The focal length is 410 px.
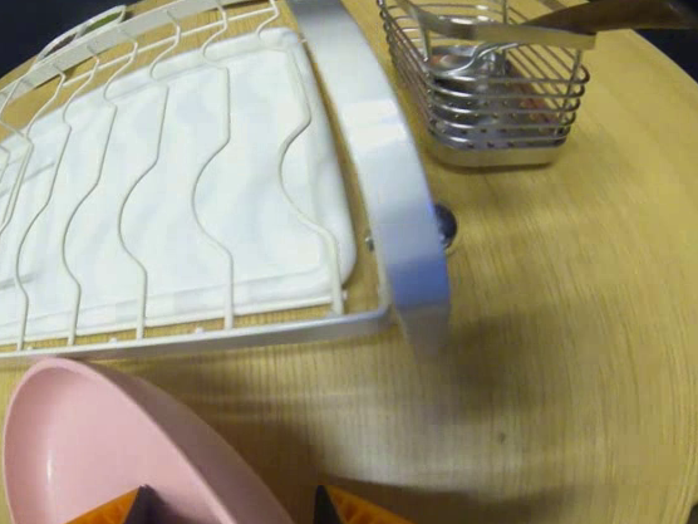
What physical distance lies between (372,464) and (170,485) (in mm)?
75

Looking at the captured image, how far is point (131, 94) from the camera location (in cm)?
26.2

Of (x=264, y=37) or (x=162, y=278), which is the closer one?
(x=162, y=278)

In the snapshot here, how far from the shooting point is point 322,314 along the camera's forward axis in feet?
0.532

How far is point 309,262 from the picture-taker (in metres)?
0.171

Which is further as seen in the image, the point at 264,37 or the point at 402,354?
the point at 264,37

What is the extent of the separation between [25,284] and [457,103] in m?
0.265

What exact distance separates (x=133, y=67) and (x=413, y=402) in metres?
0.368

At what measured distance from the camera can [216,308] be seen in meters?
0.167

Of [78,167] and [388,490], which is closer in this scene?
[388,490]

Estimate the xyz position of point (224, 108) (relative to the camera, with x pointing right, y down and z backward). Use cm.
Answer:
(-6.7, -10.8, -22.5)

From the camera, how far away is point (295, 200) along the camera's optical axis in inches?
7.29

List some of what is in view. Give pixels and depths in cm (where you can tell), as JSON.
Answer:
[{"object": "white dish rack", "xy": [156, 189], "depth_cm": 20.7}, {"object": "spoon", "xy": [599, 14]}, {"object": "wooden counter", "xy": [608, 365]}, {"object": "wire basket", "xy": [481, 69]}]

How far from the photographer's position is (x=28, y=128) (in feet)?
0.872

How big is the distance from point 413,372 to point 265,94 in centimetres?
19.0

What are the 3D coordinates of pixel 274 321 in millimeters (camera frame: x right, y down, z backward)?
(-30, 27, -163)

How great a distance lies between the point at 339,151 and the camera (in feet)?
0.647

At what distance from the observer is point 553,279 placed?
156 mm
